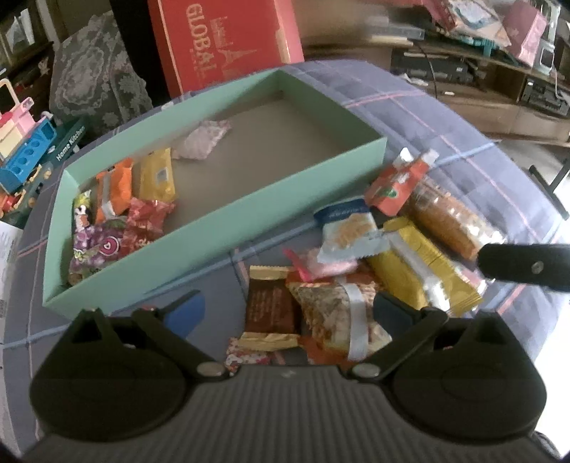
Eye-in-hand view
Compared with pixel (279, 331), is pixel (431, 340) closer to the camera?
Yes.
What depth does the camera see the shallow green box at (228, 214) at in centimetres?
21.1
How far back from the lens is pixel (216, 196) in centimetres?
28.8
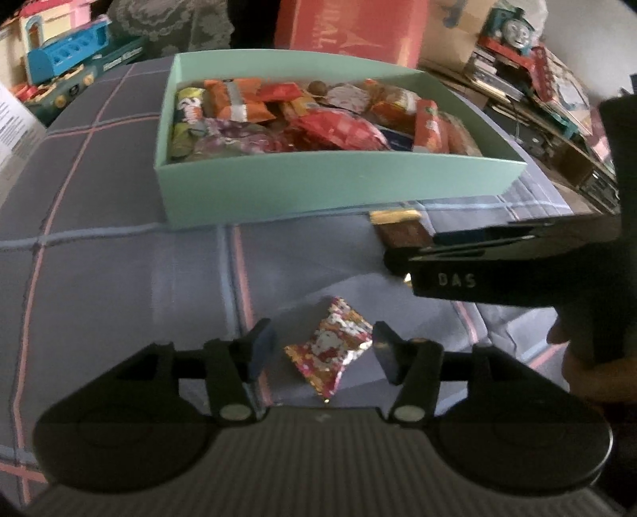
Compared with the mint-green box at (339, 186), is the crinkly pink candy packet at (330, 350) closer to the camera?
Yes.
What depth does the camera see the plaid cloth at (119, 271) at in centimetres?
16.5
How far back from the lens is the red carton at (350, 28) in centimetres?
52.4
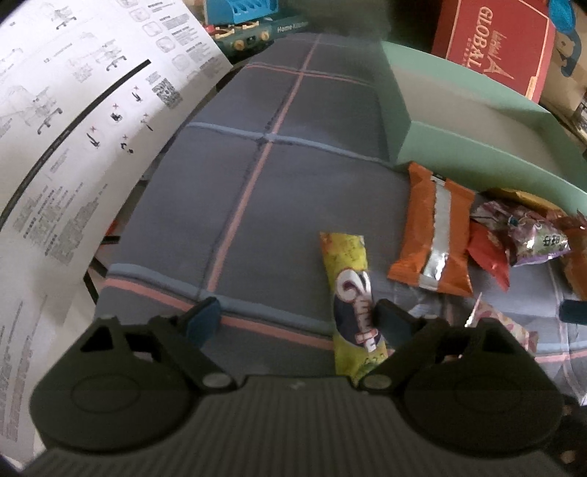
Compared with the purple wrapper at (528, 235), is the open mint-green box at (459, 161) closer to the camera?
No.
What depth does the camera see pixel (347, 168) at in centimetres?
23.9
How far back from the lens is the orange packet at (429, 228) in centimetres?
18.6
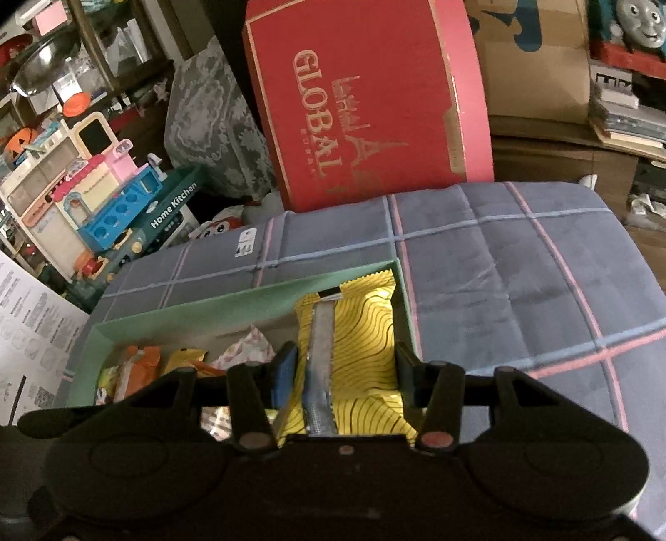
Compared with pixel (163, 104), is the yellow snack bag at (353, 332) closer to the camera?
Yes.
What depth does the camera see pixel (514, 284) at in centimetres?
24.3
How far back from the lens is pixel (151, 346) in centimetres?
31.1
